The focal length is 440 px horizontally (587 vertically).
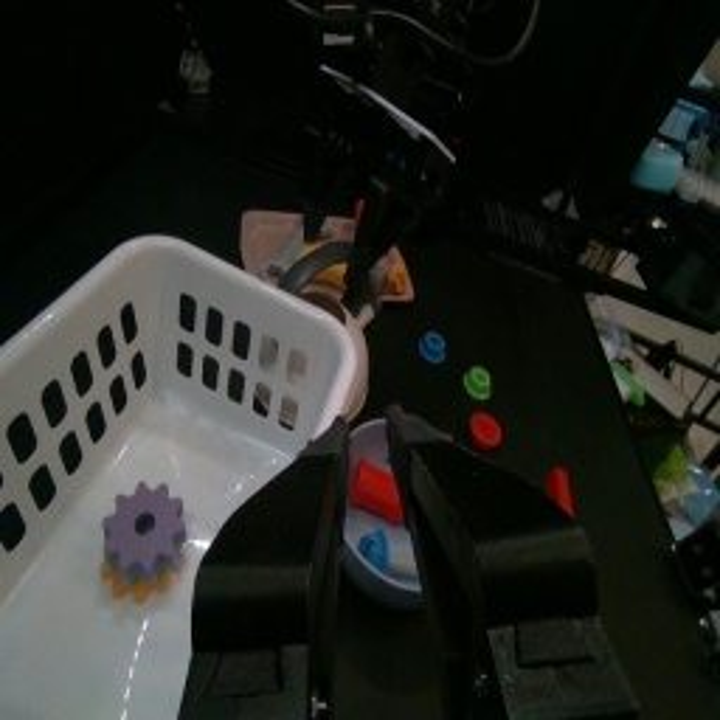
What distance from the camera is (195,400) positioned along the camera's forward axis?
0.41 meters

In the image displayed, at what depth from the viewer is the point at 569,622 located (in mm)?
71

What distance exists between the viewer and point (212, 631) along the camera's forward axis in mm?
69

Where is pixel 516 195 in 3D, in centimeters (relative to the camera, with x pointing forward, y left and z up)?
(87.2, -30.7, 25.0)

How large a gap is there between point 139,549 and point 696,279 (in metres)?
0.96

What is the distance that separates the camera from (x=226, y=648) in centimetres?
6.9

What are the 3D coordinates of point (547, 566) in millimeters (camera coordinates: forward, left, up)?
(71, -30, -25)

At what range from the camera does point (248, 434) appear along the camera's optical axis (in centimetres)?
41.5

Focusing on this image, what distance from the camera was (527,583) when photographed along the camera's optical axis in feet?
0.23

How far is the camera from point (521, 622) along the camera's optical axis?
0.07m

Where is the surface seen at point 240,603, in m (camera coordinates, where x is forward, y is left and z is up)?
(0.069, 0.019, -0.028)

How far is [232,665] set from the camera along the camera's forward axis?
69 mm

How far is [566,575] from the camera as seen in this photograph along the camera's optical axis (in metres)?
0.07
